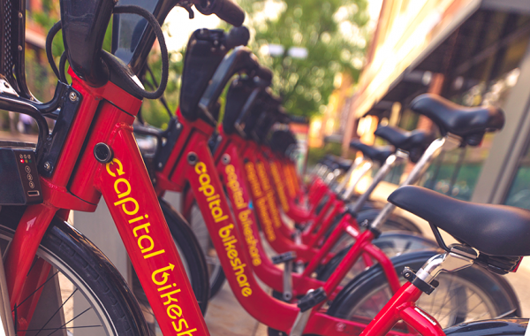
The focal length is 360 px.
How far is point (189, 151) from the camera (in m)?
1.049
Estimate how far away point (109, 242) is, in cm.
104.9
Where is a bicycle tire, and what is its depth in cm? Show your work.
Pixel: (416, 260)
Endpoints: (340, 292), (513, 292)
Apparent size = 513 - 340 = 173 px
Real size ≈ 47.6 cm
Distance from the camera = focal length * real size / apparent size = 360 * 47.6 / 173 = 99.1 cm
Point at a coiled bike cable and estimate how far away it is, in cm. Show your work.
Pixel: (115, 60)
Endpoints: (46, 48), (168, 59)
Apparent size = sqrt((168 - 46)^2 + (59 - 48)^2) = 122 px
Real size ≈ 22.4 cm
Distance from the camera = focal length * real size / apparent size = 360 * 22.4 / 122 = 66.1 cm
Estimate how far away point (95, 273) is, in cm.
68.7
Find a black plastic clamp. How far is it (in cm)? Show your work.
Pixel: (419, 281)
Endpoints: (402, 271), (434, 289)
Apparent size = sqrt((434 - 402)^2 + (289 - 271)^2) = 37 px
Real size ≈ 6.8 cm
Distance from the camera = focal length * real size / apparent size = 360 * 6.8 / 37 = 66.2 cm
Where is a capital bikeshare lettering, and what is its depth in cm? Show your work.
Pixel: (225, 229)
Endpoints: (199, 162), (248, 294)
Apparent size = sqrt((248 - 199)^2 + (294 - 162)^2) = 141 px
Real size ≈ 43.6 cm
Distance from the camera = focal length * real size / apparent size = 360 * 43.6 / 141 = 111.3 cm
